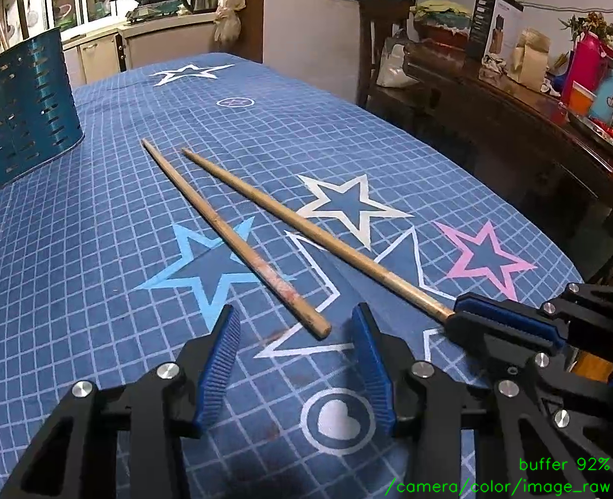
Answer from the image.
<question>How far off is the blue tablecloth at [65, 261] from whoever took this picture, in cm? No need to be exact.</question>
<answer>14 centimetres</answer>
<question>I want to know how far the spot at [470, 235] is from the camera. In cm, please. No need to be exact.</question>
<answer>18 centimetres</answer>
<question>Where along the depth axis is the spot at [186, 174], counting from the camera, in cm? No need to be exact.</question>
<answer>20 centimetres</answer>
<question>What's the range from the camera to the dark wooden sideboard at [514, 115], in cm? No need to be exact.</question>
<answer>52 centimetres</answer>
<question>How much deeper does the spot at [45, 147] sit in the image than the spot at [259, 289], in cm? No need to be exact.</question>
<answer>7 centimetres</answer>
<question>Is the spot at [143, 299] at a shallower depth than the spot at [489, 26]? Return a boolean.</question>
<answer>True</answer>
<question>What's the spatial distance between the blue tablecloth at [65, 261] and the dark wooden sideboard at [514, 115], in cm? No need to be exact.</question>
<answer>80 centimetres</answer>
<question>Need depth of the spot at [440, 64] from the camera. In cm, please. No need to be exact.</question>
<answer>64 centimetres</answer>
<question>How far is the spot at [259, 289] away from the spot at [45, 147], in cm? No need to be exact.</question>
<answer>29 centimetres</answer>
